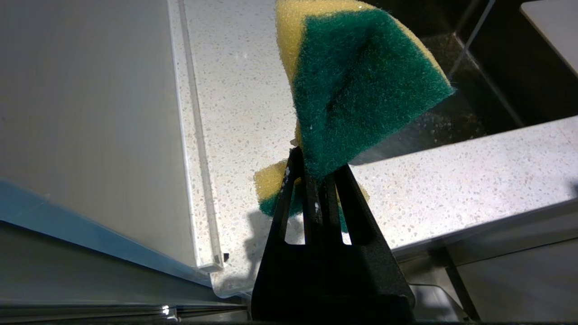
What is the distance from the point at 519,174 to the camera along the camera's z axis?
34.2cm

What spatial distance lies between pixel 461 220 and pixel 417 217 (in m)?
0.05

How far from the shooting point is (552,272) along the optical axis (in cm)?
63.0

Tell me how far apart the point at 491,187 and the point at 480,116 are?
358 millimetres

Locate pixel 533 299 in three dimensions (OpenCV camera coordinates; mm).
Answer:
(588, 323, 705)

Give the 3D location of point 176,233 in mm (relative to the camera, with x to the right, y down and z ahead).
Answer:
(-85, 50, 219)

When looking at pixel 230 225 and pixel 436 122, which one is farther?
pixel 436 122

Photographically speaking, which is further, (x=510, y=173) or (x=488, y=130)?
(x=488, y=130)

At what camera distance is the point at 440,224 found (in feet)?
1.05

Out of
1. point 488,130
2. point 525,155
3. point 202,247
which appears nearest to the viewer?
point 202,247

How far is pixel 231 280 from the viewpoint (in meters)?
0.29

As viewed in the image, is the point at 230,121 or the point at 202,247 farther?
the point at 230,121

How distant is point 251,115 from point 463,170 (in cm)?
26.3

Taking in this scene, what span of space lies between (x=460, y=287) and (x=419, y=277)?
0.428 ft

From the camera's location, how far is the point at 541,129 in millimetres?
378

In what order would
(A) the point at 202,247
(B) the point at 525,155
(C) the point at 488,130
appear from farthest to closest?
(C) the point at 488,130, (B) the point at 525,155, (A) the point at 202,247

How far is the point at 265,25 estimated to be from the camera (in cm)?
42.5

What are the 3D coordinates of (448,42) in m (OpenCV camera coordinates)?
(0.387, -0.302, 0.714)

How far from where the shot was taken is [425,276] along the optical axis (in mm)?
980

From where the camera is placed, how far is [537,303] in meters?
0.70

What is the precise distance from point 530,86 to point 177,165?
64.9 cm

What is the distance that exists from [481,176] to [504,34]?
0.43m

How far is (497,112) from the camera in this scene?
2.060 ft
